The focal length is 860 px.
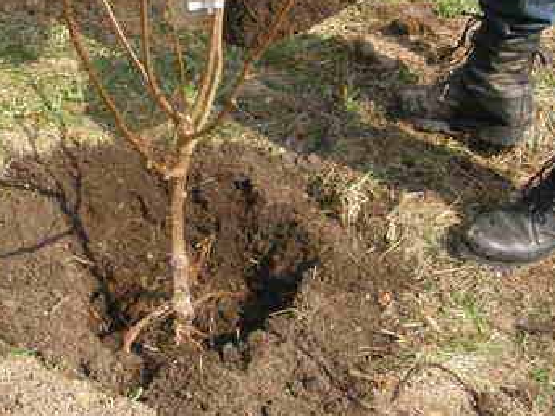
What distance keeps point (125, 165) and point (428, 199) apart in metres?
0.99

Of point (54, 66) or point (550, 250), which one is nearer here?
point (550, 250)

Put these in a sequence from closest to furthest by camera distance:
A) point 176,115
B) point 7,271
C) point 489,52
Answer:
point 176,115, point 7,271, point 489,52

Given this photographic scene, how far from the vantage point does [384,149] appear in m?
3.00

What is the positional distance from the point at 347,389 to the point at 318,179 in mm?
818

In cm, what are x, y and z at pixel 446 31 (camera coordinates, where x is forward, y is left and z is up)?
(366, -72, 76)

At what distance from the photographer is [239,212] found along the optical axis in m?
2.65

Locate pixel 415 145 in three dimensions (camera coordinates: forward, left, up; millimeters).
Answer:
(3034, -487, 222)

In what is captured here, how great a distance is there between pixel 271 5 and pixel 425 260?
1.09 m

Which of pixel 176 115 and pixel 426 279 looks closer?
pixel 176 115

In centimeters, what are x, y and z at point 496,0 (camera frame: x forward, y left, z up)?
(276, -71, 67)

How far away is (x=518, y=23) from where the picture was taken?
277 cm

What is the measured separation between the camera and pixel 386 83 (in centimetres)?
330

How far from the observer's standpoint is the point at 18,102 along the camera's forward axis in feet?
9.66

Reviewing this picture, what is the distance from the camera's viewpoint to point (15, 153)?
2743 millimetres

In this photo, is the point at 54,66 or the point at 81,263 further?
the point at 54,66

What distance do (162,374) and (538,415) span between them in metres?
0.97

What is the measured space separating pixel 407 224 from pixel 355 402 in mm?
689

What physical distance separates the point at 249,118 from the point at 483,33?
86 cm

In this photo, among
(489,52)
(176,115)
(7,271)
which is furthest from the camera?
(489,52)

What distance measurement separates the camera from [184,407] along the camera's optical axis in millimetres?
2127

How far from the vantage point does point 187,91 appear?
3.13 meters

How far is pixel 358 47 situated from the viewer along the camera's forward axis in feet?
11.3
